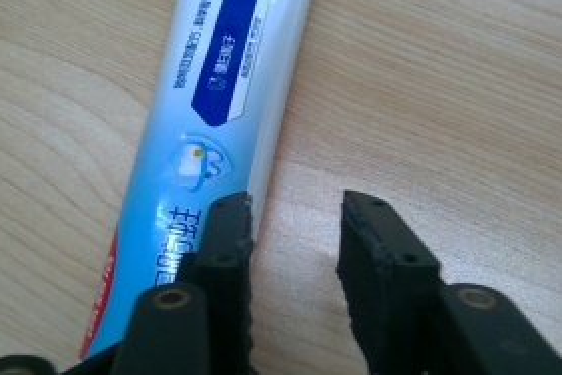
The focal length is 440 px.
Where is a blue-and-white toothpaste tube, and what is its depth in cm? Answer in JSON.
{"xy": [203, 159], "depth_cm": 11.5}
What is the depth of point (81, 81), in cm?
16.5
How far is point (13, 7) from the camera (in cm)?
17.9
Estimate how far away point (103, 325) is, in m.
0.09
